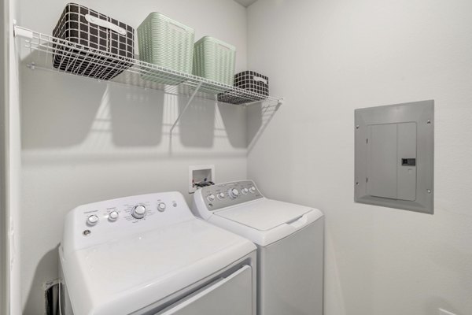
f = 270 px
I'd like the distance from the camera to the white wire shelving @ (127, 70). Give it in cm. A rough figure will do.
134
